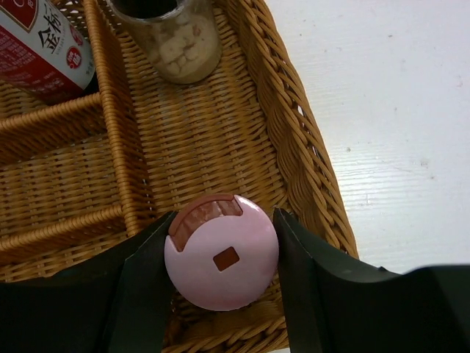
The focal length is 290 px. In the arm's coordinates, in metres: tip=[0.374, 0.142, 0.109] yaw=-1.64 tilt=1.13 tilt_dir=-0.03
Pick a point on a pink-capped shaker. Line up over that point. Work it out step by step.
Pink-capped shaker: pixel (222, 256)
Going straight down, the gripper lands at: (226, 216)
Offset right in the image ≈ 0.001 m
Offset up in the image ≈ -0.020 m
Image right, in the arm's axes = (cos(yaw), sin(yaw)) = (cos(-1.64), sin(-1.64)) = (-0.069, -0.998)
Image up, in the arm's axes = (-sin(yaw), cos(yaw)) = (0.998, -0.069)
Move = offset right × image right + offset up × image up = 0.001 × (-0.069, -0.998) + (-0.020) × (0.998, -0.069) = (-0.020, 0.000) m
Target = tip + move = (0.374, 0.142) + (-0.020, 0.000) = (0.354, 0.142) m
Length of the move = √((-0.020)² + 0.000²) = 0.02000 m
Lined up before the move (within 0.02 m)? 0.02000 ≥ 0.02, so no
